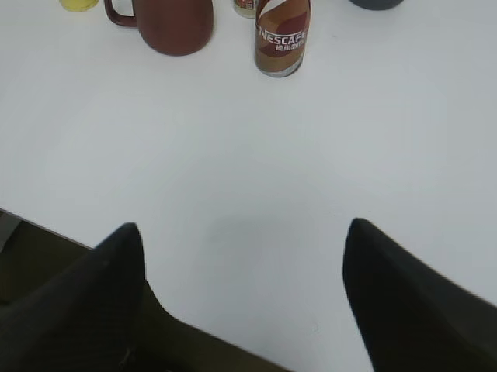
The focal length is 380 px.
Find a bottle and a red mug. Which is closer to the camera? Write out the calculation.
Bottle: at (282, 19), depth ≈ 36.2 cm
Red mug: at (176, 27), depth ≈ 40.4 cm
Compare the depths: 36.2 < 40.4
Closer: bottle
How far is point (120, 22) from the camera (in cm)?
44.5
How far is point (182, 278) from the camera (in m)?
0.327
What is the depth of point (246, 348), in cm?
30.3
